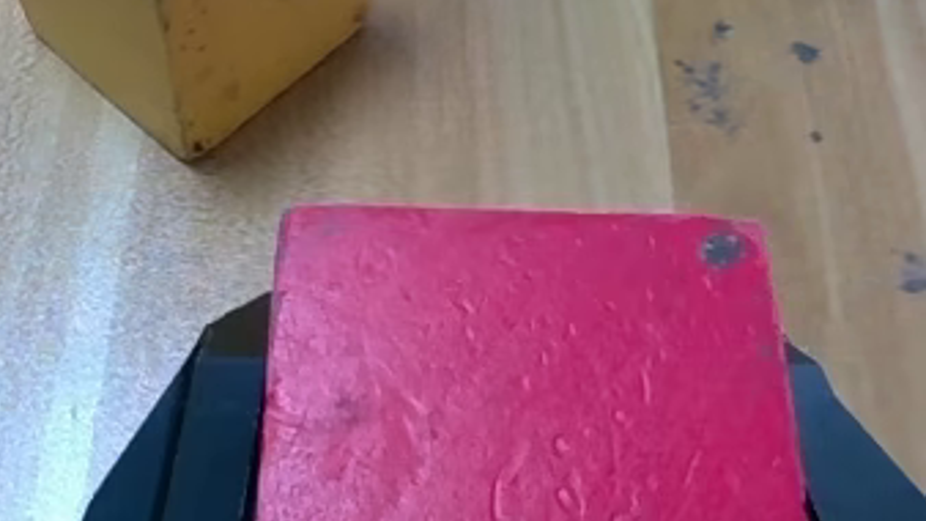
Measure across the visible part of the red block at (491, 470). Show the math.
True span ≈ 4.1 cm
Edges: (261, 465), (800, 479)
Span in the image = √((800 − 261)² + (479 − 465)²) = 539 px
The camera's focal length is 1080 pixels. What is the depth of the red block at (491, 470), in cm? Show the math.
Depth = focal length × true span / span in the image = 1080 × 4.1 / 539 = 8.2 cm
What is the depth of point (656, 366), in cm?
8.5
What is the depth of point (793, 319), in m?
0.153
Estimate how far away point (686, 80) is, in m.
0.174
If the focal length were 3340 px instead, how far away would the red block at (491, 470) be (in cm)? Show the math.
Depth = focal length × true span / span in the image = 3340 × 4.1 / 539 = 25.4 cm
